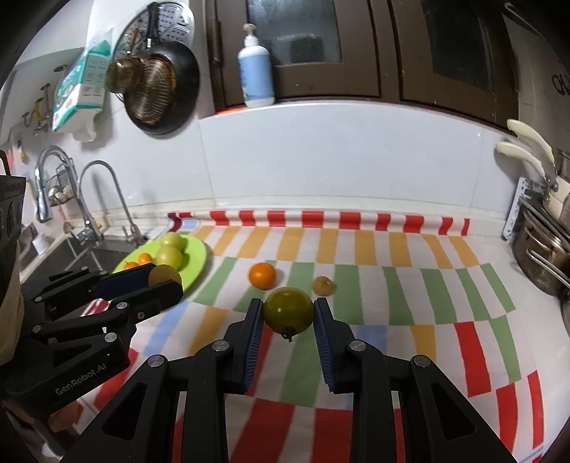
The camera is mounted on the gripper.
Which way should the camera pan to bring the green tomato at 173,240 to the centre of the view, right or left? left
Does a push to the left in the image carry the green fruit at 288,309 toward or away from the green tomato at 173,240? toward
